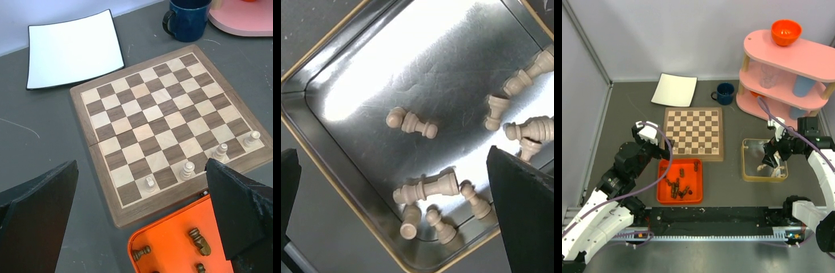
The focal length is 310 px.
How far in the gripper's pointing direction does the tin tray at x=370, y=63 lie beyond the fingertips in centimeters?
12.4
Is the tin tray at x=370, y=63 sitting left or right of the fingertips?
left
